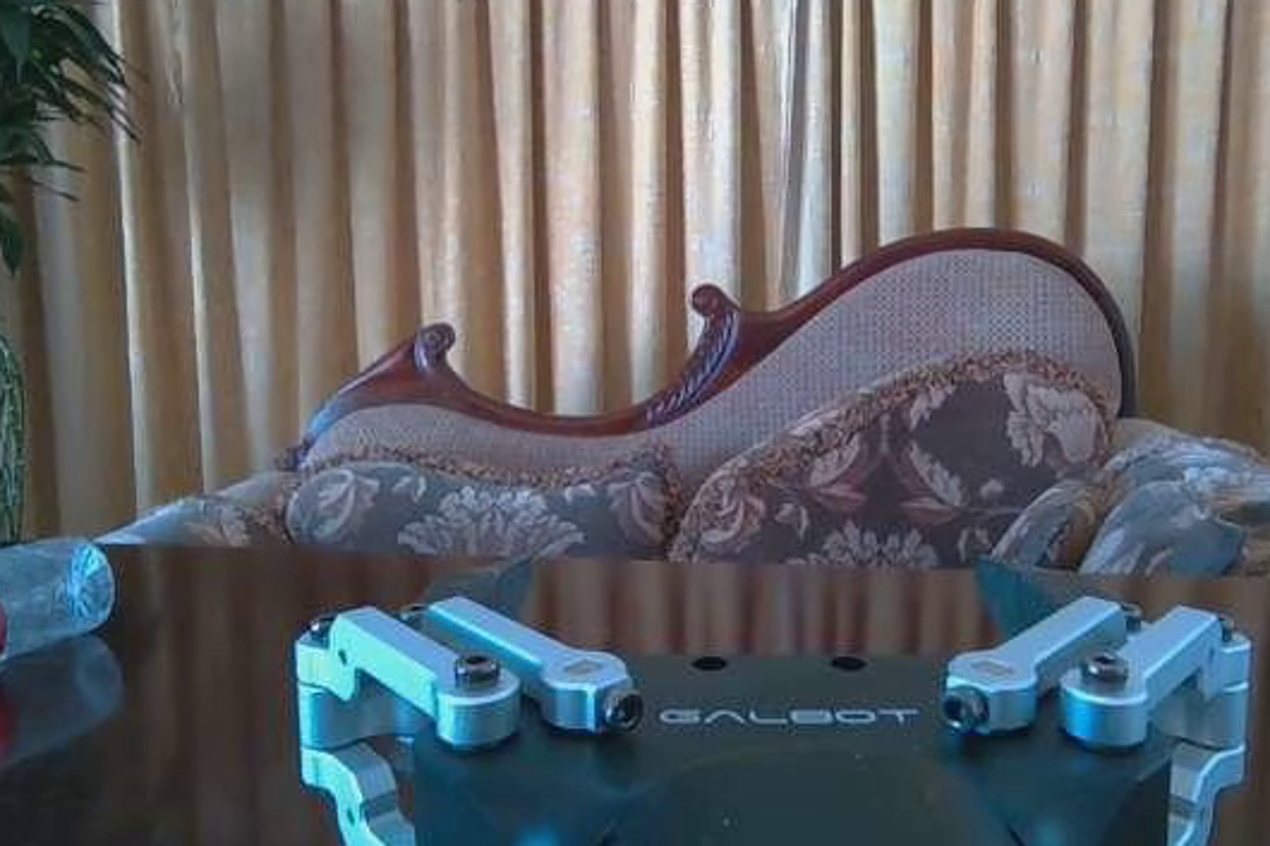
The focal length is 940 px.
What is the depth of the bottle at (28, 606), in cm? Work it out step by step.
Real size ~ 5.6 cm
Edge pixels: (12, 548), (39, 645)
Size in pixels = sqrt((39 - 12)**2 + (645 - 548)**2) = 101 px
Depth = focal length * real size / size in pixels = 940 * 5.6 / 101 = 52.1 cm
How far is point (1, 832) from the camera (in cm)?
36.6
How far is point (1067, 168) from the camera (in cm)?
230.8
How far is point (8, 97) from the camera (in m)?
1.864
